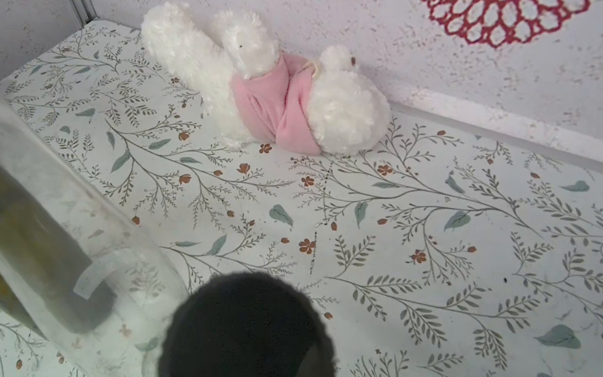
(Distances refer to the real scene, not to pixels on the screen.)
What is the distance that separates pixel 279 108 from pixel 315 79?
4.6cm

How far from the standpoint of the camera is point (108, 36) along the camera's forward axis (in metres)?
0.64

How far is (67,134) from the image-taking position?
484mm

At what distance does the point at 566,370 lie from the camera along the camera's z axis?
0.32m

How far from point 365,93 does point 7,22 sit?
68.1 cm

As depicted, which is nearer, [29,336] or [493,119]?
[29,336]

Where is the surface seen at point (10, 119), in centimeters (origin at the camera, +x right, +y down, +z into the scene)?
(-10.0, -2.2, 10.9)

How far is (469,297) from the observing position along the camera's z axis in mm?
352

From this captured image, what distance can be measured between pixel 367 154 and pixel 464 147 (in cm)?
11.4

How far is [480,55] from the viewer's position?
46.4 cm

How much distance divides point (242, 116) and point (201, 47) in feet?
0.30

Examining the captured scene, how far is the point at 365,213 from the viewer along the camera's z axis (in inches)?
15.98

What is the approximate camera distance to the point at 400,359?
12.51 inches

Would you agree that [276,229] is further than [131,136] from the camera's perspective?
No

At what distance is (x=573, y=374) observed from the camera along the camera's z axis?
0.32m

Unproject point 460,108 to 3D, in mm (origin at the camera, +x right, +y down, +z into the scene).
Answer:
(205, -99, 509)

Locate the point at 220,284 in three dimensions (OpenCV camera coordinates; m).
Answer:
(-0.014, 0.015, 0.060)

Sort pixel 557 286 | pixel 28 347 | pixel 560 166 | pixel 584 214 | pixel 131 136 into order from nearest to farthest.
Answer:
1. pixel 28 347
2. pixel 557 286
3. pixel 584 214
4. pixel 560 166
5. pixel 131 136

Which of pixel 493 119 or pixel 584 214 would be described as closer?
pixel 584 214

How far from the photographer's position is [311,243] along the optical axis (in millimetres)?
382

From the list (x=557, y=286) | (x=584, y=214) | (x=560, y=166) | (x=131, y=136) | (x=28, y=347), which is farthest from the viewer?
(x=131, y=136)

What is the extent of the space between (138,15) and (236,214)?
506 millimetres
